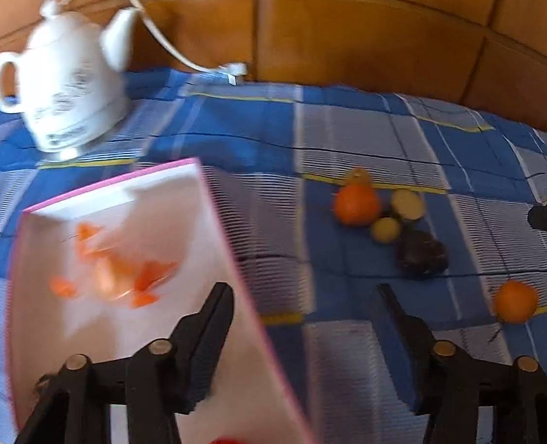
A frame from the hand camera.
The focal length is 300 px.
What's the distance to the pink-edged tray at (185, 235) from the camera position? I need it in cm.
23.8 cm.
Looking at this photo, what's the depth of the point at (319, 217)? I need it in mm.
265 mm.
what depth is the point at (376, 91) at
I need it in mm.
458 mm.
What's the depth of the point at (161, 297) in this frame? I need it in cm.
20.3 cm.
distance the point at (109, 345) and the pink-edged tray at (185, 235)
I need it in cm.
10.7 cm.
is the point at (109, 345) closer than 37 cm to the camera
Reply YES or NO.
YES.
